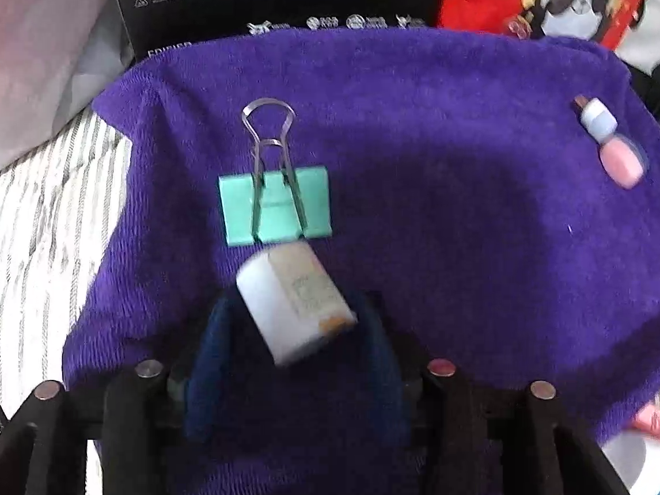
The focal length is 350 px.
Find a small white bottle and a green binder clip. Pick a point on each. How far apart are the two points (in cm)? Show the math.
Small white bottle: pixel (294, 307), depth ≈ 9.9 cm
Green binder clip: pixel (275, 206), depth ≈ 13.3 cm
Offset across the image ≈ 3.0 cm
Depth offset = 13.3 − 9.9 = 3.4 cm
Straight-line distance = √(offset across the image² + depth offset²) = √(3.0² + 3.4²) = 4.5 cm
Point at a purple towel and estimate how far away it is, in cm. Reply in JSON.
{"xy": [444, 226], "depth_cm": 14.4}
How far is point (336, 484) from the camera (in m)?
0.089
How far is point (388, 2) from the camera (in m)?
0.194
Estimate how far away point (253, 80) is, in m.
0.166
